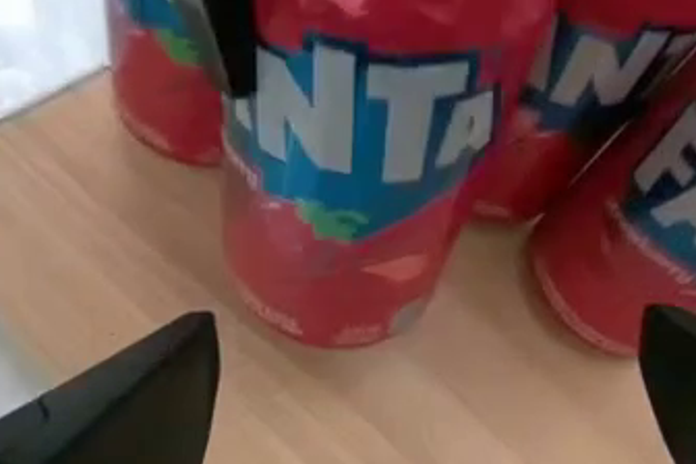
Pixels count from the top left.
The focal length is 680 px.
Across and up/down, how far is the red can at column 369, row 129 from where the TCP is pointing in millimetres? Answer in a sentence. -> In the plane perpendicular to the gripper's axis, the tool must move to align with the red can at column 369, row 129 by 9 millimeters to the left and 29 millimeters up.
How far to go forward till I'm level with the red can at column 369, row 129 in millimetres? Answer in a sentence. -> Along where the gripper points, the separation between its tips and the red can at column 369, row 129 is 30 millimeters.
